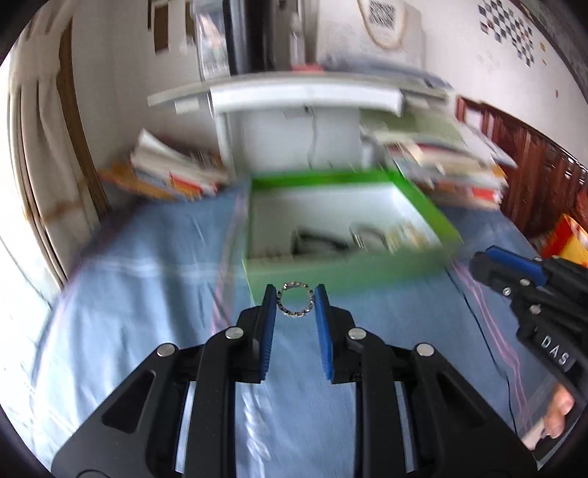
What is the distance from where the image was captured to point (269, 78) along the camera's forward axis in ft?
0.737

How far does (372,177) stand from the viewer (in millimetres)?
392

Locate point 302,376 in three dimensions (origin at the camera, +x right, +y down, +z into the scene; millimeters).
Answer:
(9, 145, 197)

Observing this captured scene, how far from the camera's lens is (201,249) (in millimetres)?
343

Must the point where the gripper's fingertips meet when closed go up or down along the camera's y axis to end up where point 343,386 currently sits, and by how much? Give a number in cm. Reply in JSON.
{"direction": "down", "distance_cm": 11.8}

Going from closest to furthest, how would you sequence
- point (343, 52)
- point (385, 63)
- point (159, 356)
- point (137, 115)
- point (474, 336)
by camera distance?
point (159, 356) < point (474, 336) < point (385, 63) < point (343, 52) < point (137, 115)

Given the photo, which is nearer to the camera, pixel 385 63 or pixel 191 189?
pixel 385 63

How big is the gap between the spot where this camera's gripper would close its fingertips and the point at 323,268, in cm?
10.3

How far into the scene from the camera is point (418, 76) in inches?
9.65

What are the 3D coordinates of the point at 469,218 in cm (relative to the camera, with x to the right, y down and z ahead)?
(36.8, -3.2, 36.9)

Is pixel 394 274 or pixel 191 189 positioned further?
pixel 191 189

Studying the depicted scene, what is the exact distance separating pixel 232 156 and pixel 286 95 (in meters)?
0.298

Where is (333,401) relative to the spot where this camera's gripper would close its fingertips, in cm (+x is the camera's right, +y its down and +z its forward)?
(3.9, 12.9, 4.3)

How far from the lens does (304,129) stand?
0.536 meters

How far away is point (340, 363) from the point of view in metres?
0.068

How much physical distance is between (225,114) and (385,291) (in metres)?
0.459

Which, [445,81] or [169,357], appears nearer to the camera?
[169,357]

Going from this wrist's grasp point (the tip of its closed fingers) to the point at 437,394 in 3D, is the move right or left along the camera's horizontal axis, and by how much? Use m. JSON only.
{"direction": "right", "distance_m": 0.042}

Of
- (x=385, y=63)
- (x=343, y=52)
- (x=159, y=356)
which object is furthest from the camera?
(x=343, y=52)

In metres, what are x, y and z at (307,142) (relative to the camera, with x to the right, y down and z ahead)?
(0.036, -0.240, 0.560)

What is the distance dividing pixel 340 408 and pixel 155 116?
69.4cm

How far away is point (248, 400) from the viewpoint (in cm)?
17.5

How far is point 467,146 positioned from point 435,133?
63mm

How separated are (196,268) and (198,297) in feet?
0.173

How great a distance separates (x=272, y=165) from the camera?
23.38 inches

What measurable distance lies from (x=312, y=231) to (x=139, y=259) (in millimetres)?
305

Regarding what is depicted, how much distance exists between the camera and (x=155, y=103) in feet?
0.765
